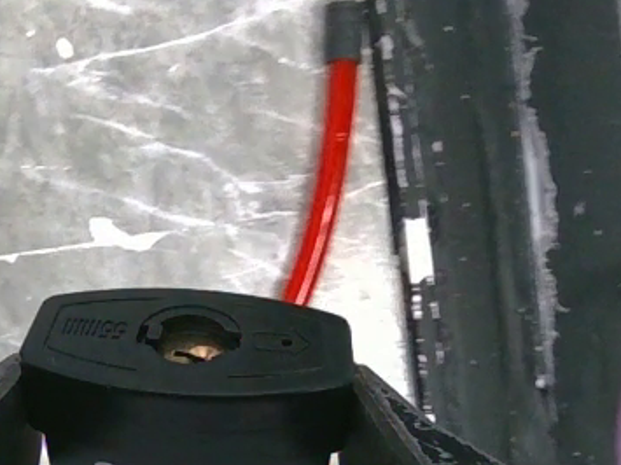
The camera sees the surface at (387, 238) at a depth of 356 millimeters.
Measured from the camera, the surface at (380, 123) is 357 millimeters away.
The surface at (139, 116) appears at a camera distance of 328 millimeters.
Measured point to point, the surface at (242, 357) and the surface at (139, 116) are 225 millimeters apart.
